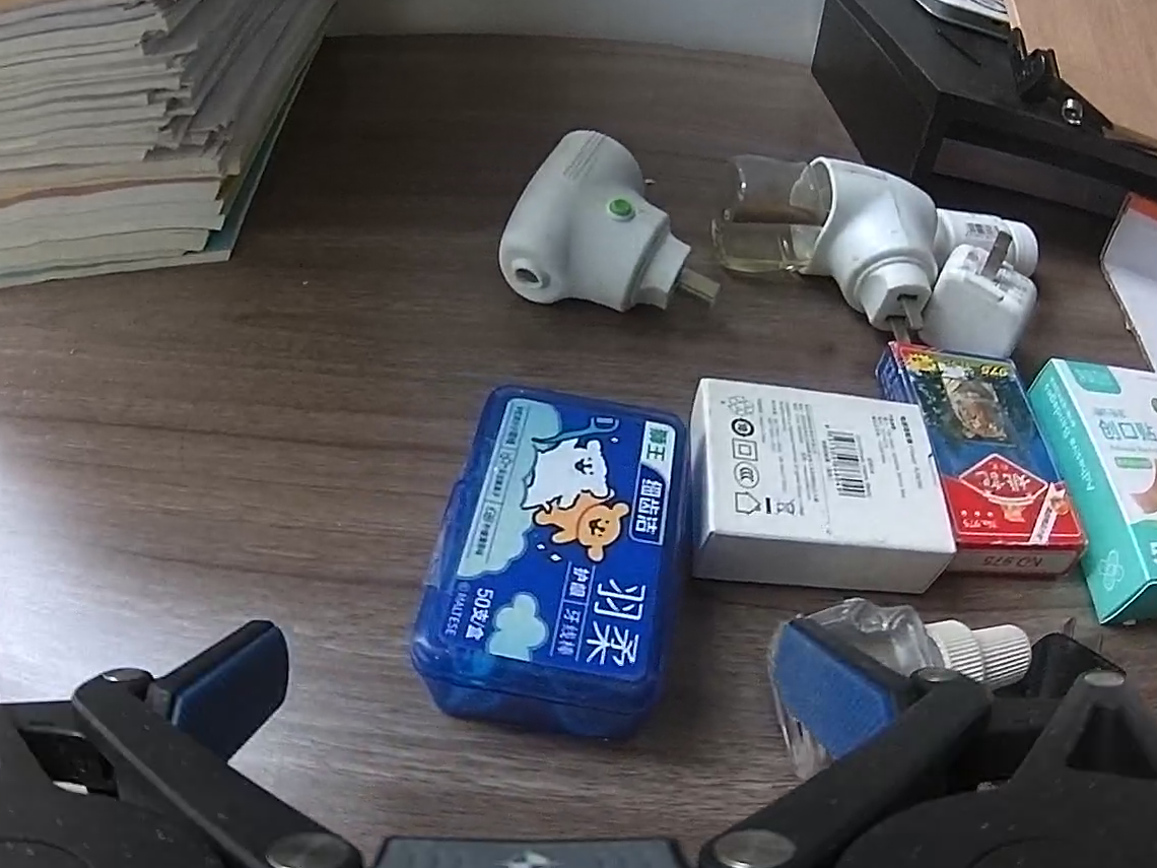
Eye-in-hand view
I want to know how far the teal bandage box seen at [1142, 488] is from the camera. [inches] Answer in JSON. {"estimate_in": 7.7}
The blue floss box seen at [553, 554] — how long is it, in inches? Answer in JSON. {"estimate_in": 3.5}
What's the distance to the liquid bottle seen at [767, 248] from the camera position, in inches? Answer in JSON. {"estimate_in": 11.1}
How wide is the blue floss box seen at [553, 554], for grasping purposes, in inches? Answer in JSON. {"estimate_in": 2.3}
Measure the white charger seen at [979, 301] to the white carton seen at [817, 488], straight line. [inches] Answer in JSON. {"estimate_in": 4.7}
Which is the far one, the white carton seen at [817, 488] or the white charger seen at [979, 301]? Answer in JSON. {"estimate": "white charger"}
Who's farther from the camera here, the black stand seen at [944, 87] or the blue floss box seen at [553, 554]? Answer in JSON. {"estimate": "black stand"}
